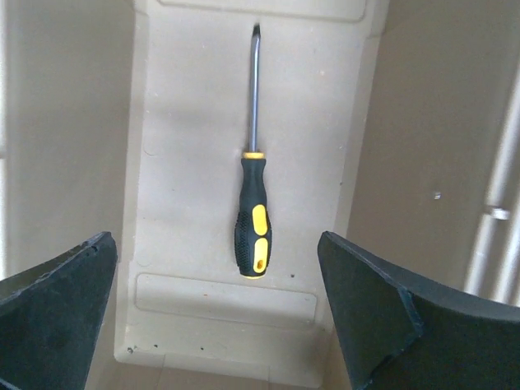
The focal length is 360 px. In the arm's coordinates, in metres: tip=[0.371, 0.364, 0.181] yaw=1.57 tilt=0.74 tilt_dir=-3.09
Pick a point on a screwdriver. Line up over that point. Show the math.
Screwdriver: pixel (253, 225)
Going straight down, the gripper lands at: (232, 188)
Offset right in the image ≈ 0.016 m
Offset up in the image ≈ -0.026 m
Image right, in the arm's axes = (cos(yaw), sin(yaw)) = (cos(1.57), sin(1.57)) = (0.001, 1.000)
Image up, in the arm's axes = (-sin(yaw), cos(yaw)) = (-1.000, 0.001)
Move = offset right × image right + offset up × image up = 0.016 × (0.001, 1.000) + (-0.026) × (-1.000, 0.001) = (0.026, 0.016) m
Goal = tip + move = (0.371, 0.364) + (0.026, 0.016) = (0.397, 0.380) m
Length of the move = √(0.026² + 0.016²) = 0.031 m
Already lined up (within 0.02 m)? 0.031 ≥ 0.02, so no
